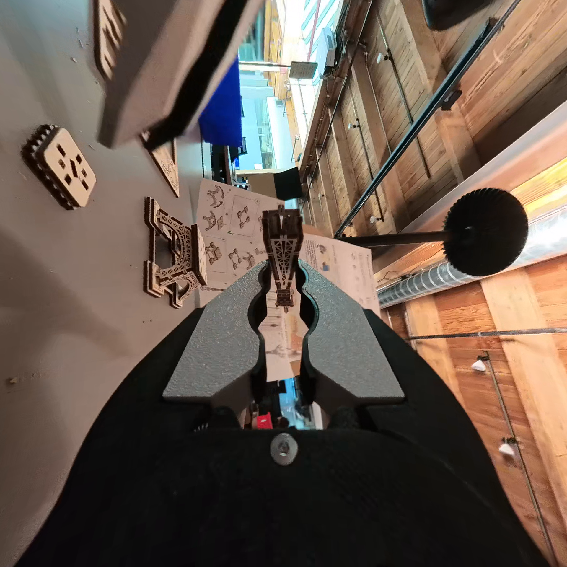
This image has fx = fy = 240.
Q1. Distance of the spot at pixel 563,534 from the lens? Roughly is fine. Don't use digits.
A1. seven feet

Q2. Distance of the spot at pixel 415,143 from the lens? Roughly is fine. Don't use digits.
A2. twelve feet

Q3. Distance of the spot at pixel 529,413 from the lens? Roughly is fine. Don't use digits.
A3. seven feet

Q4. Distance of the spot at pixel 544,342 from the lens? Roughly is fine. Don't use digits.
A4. seven feet

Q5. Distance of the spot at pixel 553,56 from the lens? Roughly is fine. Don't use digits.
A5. seven feet

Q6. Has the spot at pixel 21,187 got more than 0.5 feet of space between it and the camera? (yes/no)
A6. no

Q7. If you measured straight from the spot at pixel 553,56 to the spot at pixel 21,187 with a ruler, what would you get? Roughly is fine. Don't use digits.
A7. twelve feet

